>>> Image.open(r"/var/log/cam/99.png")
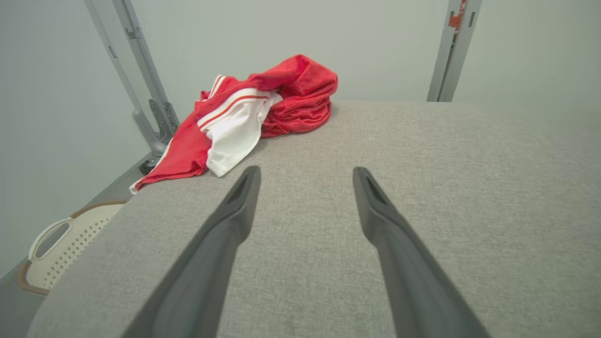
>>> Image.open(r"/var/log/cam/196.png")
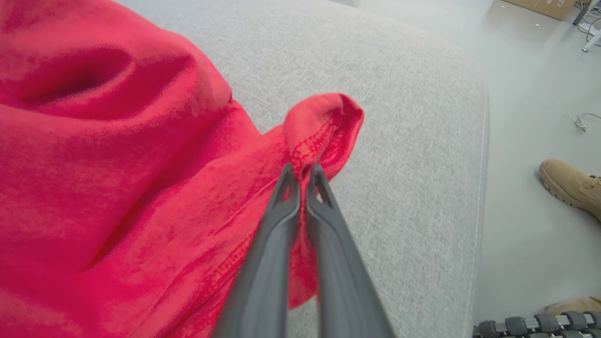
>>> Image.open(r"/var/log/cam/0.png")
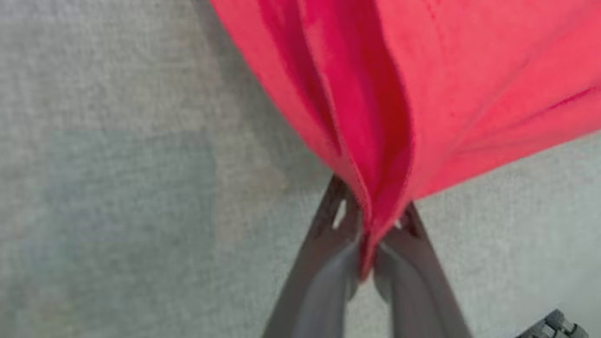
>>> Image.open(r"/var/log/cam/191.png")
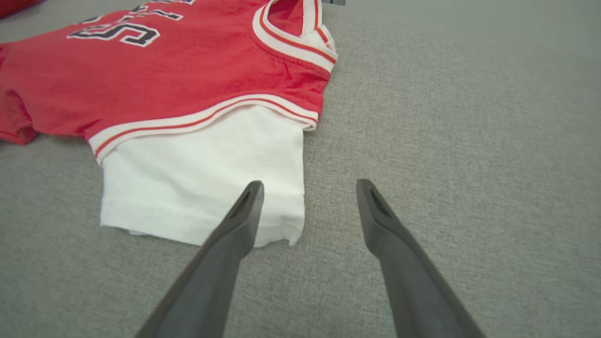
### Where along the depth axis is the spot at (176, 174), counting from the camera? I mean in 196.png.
Roughly 5.6 in from the viewpoint.

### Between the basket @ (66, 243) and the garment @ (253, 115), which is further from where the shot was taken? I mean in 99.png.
It's the basket.

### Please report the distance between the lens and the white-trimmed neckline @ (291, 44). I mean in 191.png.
7.6 in.

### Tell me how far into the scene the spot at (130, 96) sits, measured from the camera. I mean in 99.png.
Estimated at 31.6 in.

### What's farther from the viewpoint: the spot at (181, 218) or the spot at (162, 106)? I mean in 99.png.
That would be the spot at (162, 106).

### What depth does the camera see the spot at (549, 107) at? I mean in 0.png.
Its depth is about 6.3 in.

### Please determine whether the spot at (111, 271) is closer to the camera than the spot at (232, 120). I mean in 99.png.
yes

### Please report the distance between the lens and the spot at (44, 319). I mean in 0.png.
I'd say 4.5 in.

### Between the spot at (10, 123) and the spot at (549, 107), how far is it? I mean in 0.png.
My estimate is 7.0 in.

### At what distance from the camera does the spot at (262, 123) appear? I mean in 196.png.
Depth: 7.7 in.

